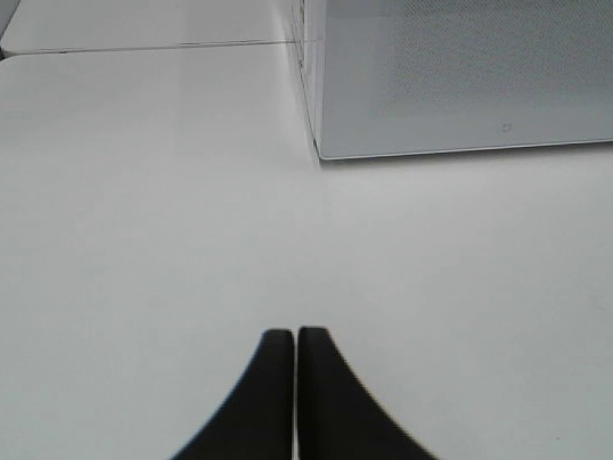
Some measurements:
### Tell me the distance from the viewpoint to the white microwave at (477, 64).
47.1 centimeters.

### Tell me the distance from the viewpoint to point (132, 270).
45.6 centimeters.

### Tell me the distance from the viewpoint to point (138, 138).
57.1 centimeters.

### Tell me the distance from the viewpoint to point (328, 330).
41.8 centimeters.

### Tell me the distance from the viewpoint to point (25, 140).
56.7 centimeters.

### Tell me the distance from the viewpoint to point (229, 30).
72.3 centimeters.

